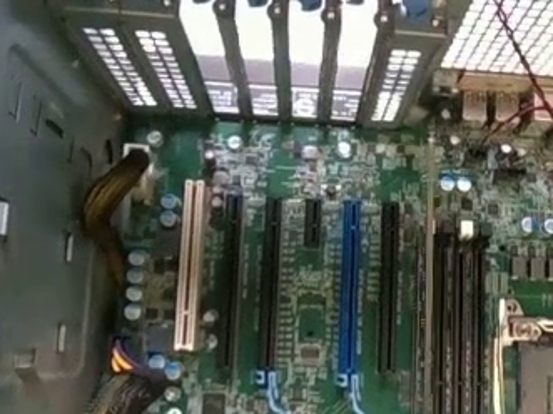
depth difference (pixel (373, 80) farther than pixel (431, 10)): 4.5 cm
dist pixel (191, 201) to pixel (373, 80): 11.0 cm
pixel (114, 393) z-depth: 26.0 cm
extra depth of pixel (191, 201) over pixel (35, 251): 8.2 cm
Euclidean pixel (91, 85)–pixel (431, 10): 15.8 cm
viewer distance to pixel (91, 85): 31.8 cm
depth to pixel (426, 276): 33.9 cm
